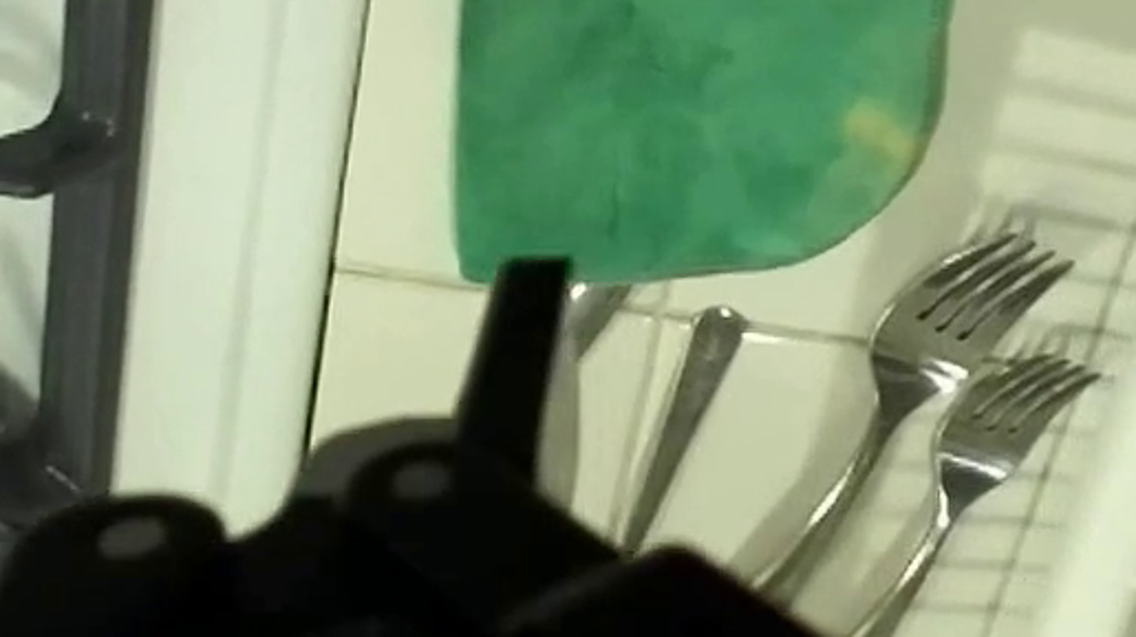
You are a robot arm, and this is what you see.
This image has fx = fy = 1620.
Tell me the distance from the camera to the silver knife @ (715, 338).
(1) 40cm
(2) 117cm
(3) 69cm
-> (1)
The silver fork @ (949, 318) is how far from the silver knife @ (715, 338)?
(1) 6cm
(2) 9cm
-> (1)
